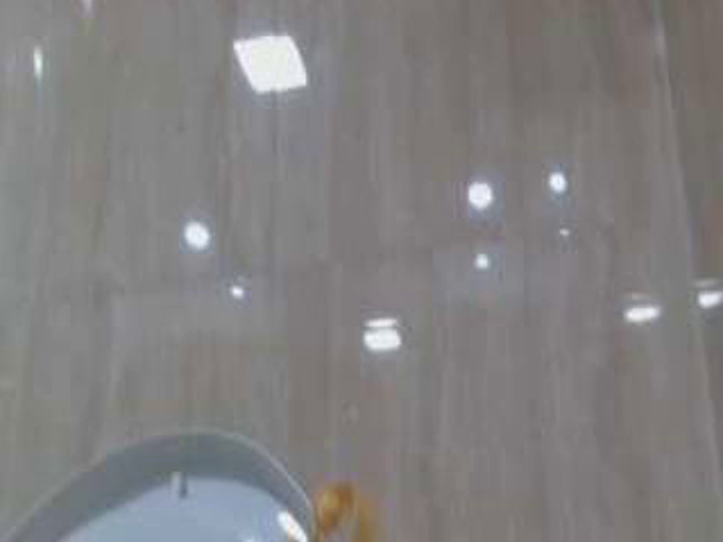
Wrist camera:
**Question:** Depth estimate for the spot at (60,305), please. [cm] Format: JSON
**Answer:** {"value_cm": 95.9}

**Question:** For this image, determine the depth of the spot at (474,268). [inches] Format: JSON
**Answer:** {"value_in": 33.7}

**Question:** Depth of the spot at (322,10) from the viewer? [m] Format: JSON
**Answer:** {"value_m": 1.006}

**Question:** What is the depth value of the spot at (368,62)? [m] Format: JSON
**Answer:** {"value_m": 0.971}

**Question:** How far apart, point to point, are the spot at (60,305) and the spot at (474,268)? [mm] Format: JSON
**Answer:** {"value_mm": 516}

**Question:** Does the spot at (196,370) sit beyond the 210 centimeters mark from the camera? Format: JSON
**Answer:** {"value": false}

